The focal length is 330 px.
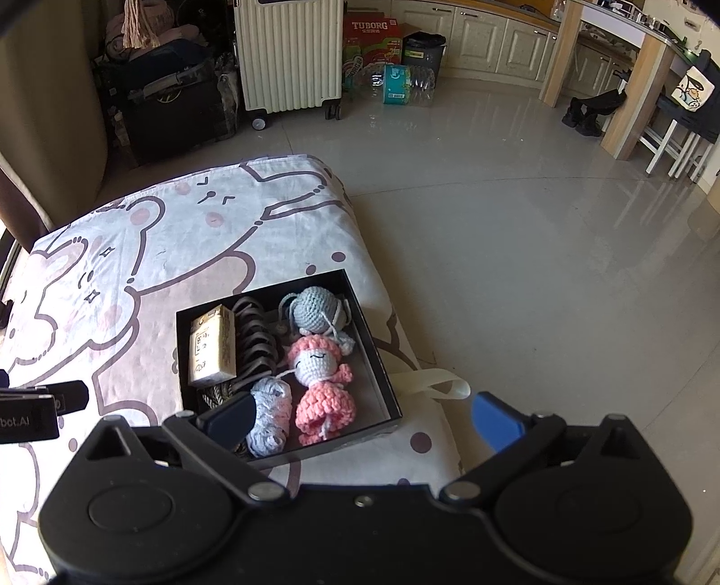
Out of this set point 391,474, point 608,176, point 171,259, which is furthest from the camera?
point 608,176

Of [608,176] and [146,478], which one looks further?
[608,176]

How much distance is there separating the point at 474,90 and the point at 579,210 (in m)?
0.99

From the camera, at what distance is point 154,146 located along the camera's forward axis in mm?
863

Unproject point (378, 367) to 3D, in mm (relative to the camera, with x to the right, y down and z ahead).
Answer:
(11, 55, 328)

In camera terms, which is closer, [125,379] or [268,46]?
[125,379]

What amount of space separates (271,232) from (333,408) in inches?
12.33

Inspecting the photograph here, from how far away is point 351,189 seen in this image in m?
0.84

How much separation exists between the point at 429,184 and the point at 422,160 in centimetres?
13.1

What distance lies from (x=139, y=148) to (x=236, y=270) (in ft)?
2.81

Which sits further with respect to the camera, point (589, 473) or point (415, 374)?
point (415, 374)

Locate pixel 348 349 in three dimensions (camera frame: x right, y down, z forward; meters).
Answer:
(-0.019, 0.040, 0.360)

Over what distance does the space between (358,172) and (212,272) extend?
59.3 centimetres

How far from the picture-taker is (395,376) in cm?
38.2

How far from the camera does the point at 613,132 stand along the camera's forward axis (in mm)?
1140

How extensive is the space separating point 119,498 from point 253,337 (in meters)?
0.29

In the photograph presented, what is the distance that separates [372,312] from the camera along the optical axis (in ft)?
1.43

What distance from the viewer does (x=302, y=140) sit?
98.6 centimetres

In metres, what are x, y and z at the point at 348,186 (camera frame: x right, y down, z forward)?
(-0.050, -0.333, 0.847)

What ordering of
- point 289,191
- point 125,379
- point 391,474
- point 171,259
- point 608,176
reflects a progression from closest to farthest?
point 391,474, point 125,379, point 171,259, point 289,191, point 608,176

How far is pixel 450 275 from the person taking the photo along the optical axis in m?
0.69

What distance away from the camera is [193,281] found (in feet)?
1.43

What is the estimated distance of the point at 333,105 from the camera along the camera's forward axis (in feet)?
3.40
